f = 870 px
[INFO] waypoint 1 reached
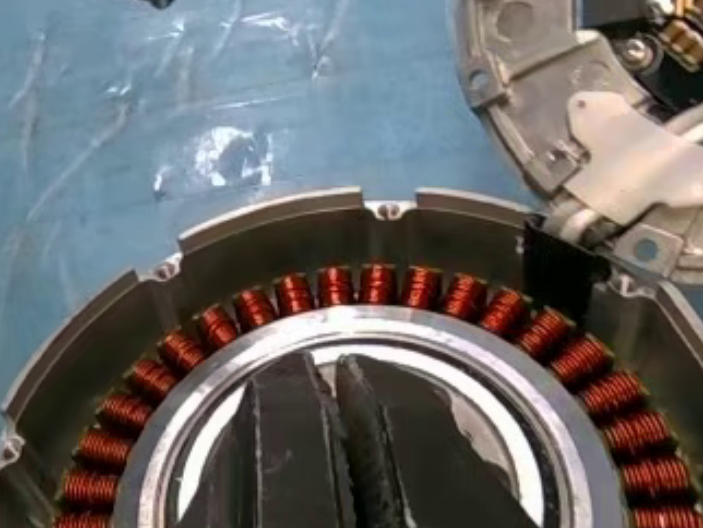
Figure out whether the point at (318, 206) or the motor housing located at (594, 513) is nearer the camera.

The motor housing located at (594, 513)

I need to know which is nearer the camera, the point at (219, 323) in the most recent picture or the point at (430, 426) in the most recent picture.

The point at (430, 426) in the most recent picture

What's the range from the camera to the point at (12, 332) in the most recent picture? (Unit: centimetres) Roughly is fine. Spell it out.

Seventeen centimetres

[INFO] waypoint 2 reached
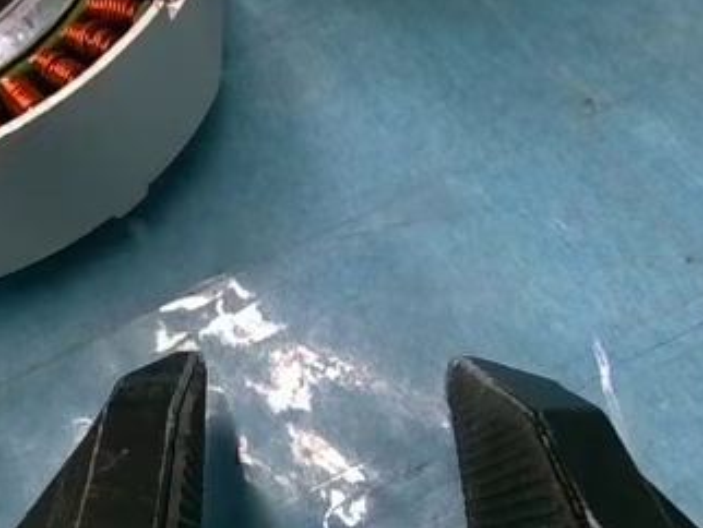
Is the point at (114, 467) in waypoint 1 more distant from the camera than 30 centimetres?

No

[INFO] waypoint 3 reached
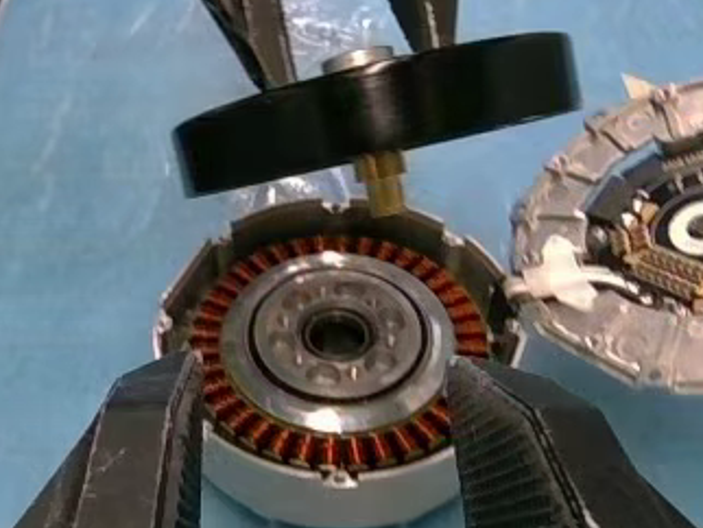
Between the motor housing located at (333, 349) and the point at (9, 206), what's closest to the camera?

The motor housing located at (333, 349)

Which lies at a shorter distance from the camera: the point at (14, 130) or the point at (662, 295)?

The point at (662, 295)

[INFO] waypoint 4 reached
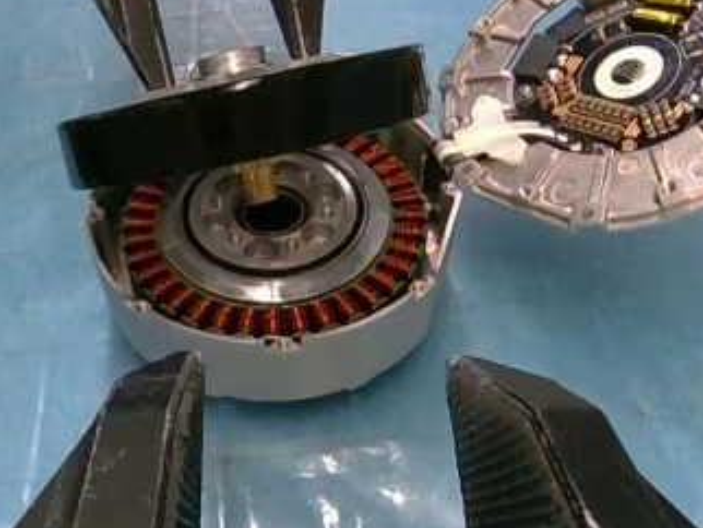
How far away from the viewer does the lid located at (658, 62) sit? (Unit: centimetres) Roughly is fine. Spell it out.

Twenty-one centimetres

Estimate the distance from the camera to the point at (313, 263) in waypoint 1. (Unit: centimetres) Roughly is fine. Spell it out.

Thirteen centimetres

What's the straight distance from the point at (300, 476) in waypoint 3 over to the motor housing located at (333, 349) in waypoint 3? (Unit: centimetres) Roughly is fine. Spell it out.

Four centimetres

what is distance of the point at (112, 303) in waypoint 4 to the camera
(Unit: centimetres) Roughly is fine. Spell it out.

Twenty centimetres

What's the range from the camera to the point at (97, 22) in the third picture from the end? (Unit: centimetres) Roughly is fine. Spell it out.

Eleven centimetres

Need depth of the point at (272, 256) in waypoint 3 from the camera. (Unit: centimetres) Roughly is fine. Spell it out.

Twenty-three centimetres

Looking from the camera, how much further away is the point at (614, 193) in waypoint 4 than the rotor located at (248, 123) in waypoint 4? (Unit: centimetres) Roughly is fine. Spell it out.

Five centimetres

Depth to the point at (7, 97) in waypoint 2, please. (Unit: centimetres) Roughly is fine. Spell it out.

Ten centimetres

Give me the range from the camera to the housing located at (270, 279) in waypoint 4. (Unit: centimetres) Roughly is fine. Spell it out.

Twenty centimetres

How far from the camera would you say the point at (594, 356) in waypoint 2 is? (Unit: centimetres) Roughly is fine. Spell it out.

Eleven centimetres

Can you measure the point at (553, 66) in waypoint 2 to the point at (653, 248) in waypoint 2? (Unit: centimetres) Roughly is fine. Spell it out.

Three centimetres

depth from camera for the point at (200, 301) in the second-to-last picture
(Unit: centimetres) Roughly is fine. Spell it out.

Twenty-two centimetres

